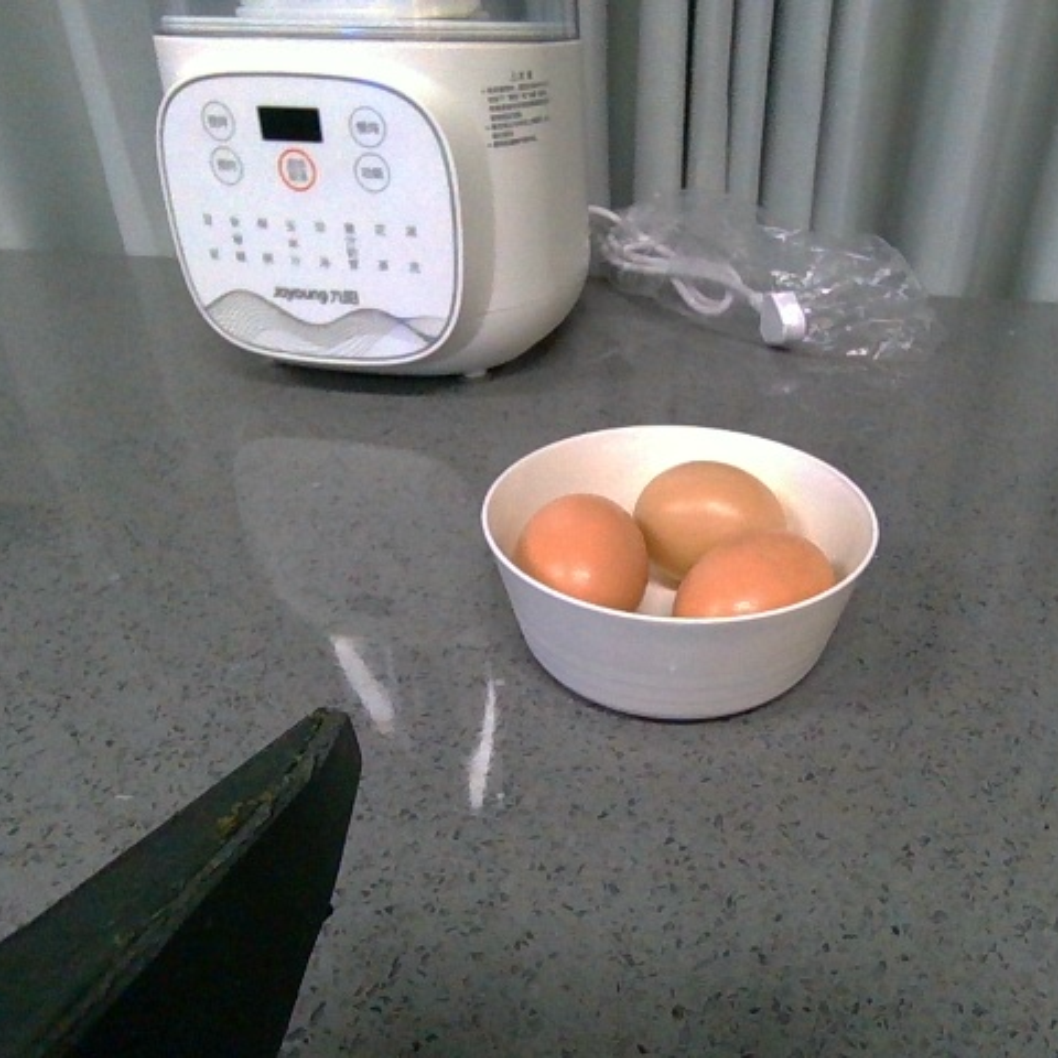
A grasp on the white bowl requires a jaw opening of about 0.102 meters.
For the smooth orange-brown egg seen at <702, 505> versus the white bowl, the deeper object is the smooth orange-brown egg.
Straight-line distance, the smooth orange-brown egg seen at <702, 505> to the white bowl seen at <649, 662>: 0.070 meters.
